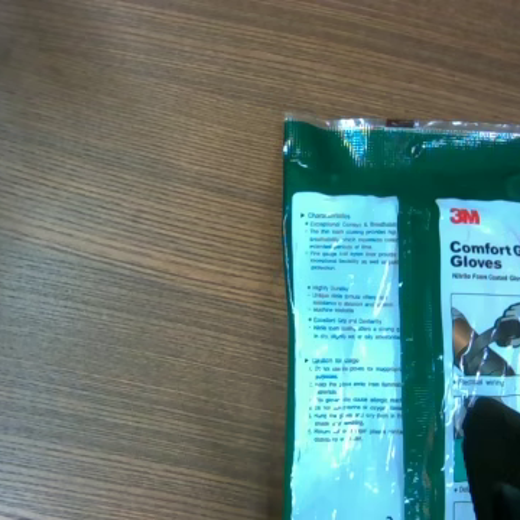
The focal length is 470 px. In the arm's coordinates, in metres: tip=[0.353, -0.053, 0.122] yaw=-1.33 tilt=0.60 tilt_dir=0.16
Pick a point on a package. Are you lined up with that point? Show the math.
Package: pixel (415, 224)
Where the gripper would land if lowered straight down: (207, 370)
Error right in the image ≈ 0.101 m
Error up in the image ≈ 0.071 m
Image right, in the arm's axes = (cos(yaw), sin(yaw)) = (cos(-1.33), sin(-1.33)) = (0.238, -0.971)
Image up, in the arm's axes = (-sin(yaw), cos(yaw)) = (0.971, 0.238)
Move = error right × image right + error up × image up = 0.101 × (0.238, -0.971) + 0.071 × (0.971, 0.238) = (0.093, -0.081) m
New position = tip + move = (0.353, -0.053) + (0.093, -0.081) = (0.446, -0.134) m
Distance to move = √(0.093² + (-0.081)²) = 0.123 m
Lined up (within 0.02 m)? 0.123 ≥ 0.02, so no
